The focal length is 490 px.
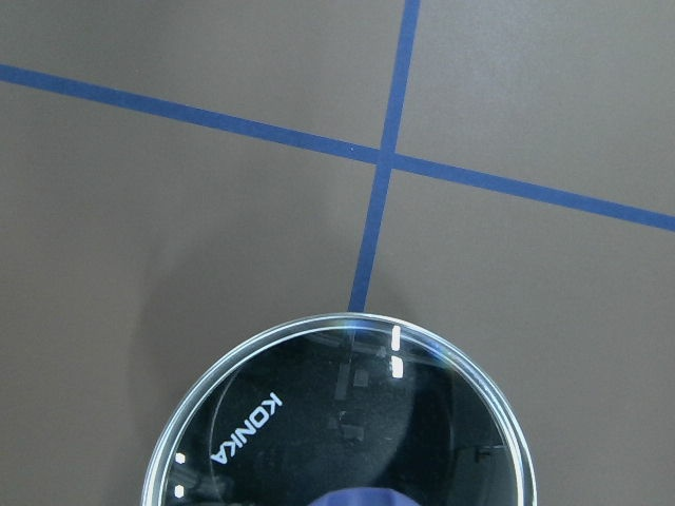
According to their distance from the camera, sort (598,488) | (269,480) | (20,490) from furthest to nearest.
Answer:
(598,488) > (20,490) > (269,480)

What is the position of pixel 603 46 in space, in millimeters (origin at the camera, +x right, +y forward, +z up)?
(180, 329, 141)

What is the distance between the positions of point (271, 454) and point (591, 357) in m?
0.228

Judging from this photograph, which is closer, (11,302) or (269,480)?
(269,480)

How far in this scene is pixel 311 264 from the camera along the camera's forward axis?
1.002ft

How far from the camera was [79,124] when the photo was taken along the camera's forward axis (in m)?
0.294

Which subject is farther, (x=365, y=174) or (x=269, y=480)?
(x=365, y=174)

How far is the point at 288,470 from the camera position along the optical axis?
204 millimetres

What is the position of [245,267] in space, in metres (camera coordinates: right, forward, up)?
(-0.057, 0.301, -0.008)

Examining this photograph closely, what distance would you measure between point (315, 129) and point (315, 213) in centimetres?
5.3

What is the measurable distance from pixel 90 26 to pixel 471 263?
278 millimetres

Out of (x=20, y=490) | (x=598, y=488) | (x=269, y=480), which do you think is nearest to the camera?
(x=269, y=480)

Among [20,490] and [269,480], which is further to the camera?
[20,490]

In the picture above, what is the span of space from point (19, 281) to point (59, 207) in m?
0.050

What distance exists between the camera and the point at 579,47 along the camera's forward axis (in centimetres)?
32.7

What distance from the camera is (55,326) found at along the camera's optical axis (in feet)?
0.949

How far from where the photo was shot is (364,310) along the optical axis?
1.011ft

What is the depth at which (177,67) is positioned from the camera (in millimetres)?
301

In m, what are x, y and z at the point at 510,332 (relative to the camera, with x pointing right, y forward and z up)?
(0.112, 0.317, -0.050)

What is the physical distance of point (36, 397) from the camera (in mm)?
286

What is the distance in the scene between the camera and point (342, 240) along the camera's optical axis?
0.308m

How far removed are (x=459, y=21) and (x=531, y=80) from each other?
0.201 ft

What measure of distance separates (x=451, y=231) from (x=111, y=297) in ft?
0.702
